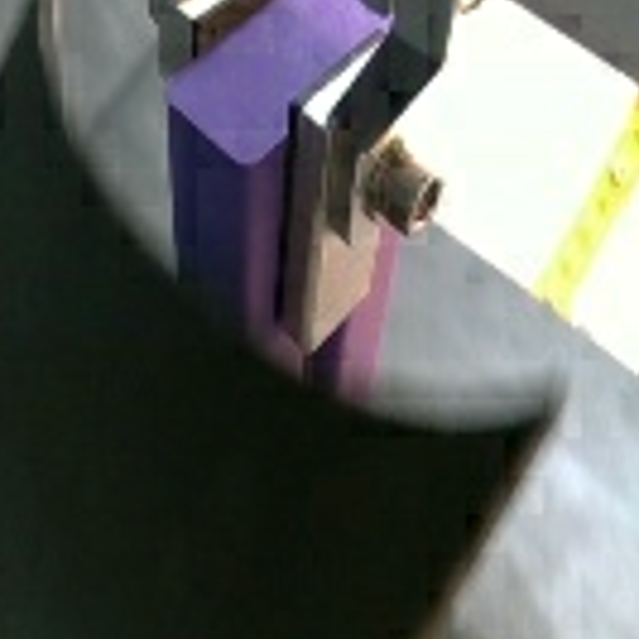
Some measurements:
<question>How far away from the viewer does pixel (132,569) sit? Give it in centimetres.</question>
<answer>11.3 cm</answer>
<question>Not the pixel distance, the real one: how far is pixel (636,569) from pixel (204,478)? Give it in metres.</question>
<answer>0.293 m</answer>
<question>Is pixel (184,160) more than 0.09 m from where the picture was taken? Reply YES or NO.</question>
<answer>YES</answer>
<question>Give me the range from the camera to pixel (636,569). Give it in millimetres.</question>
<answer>349 mm</answer>
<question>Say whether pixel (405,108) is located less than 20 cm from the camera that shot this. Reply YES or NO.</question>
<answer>YES</answer>
